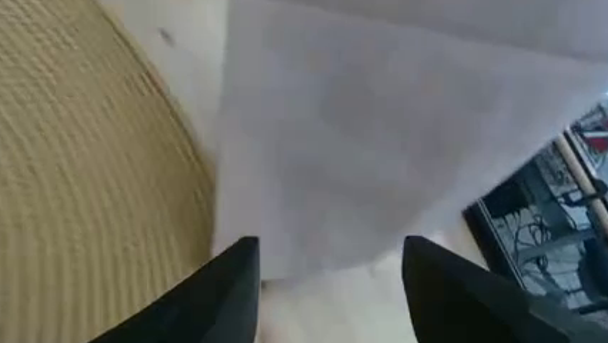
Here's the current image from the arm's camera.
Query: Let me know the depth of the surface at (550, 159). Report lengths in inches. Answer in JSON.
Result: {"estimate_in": 98.6}
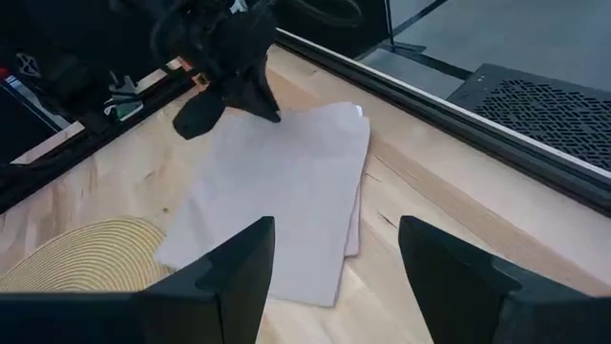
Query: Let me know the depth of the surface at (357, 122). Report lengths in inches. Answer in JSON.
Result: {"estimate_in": 16.0}
